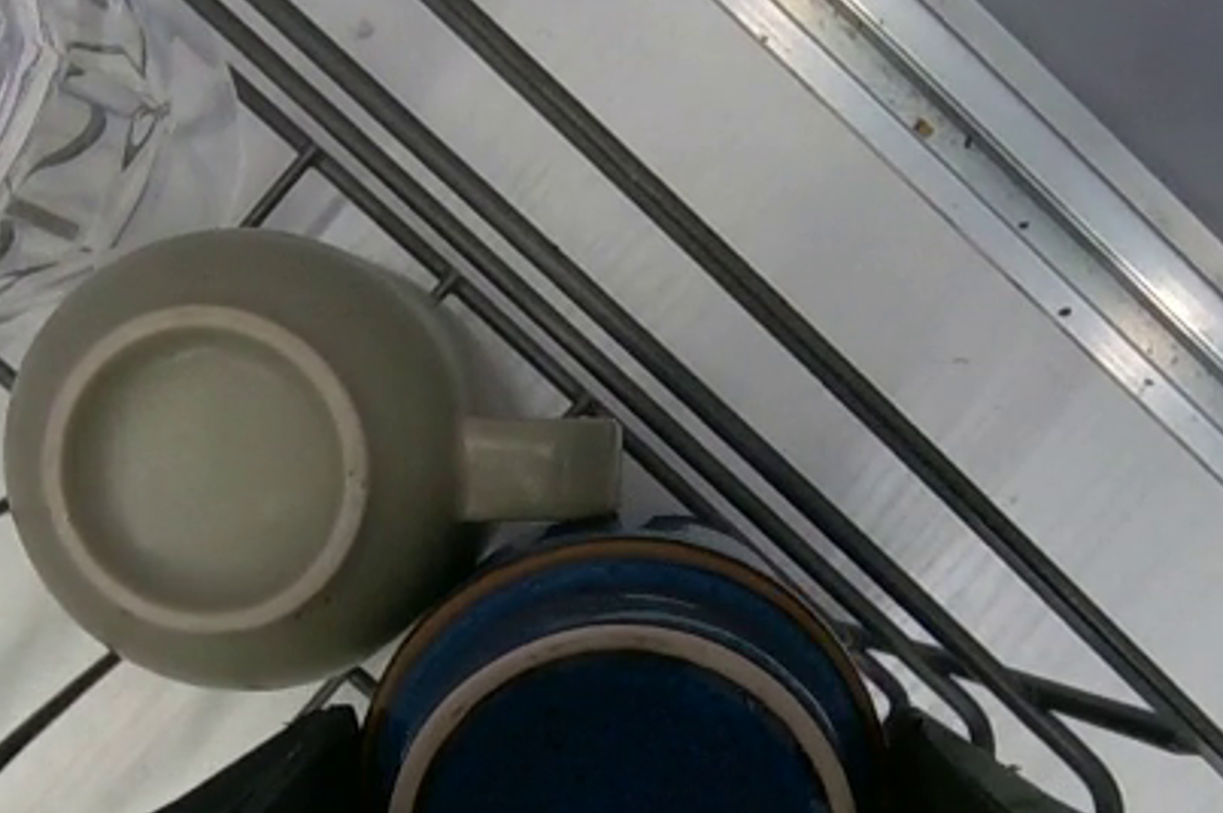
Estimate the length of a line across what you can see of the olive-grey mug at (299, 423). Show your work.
Physical size ~ 6.2 cm
Endpoints: (39, 577), (460, 329)
Size in pixels = sqrt((460 - 39)**2 + (577 - 329)**2) = 489 px
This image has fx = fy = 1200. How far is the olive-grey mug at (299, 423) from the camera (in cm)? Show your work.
Distance = focal length * physical size / size in pixels = 1200 * 6.2 / 489 = 15.2 cm
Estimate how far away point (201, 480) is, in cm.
14.0
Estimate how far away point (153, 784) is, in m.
0.231
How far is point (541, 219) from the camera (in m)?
0.217
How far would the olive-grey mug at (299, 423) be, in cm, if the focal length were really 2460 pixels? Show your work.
Distance = focal length * physical size / size in pixels = 2460 * 6.2 / 489 = 31.2 cm
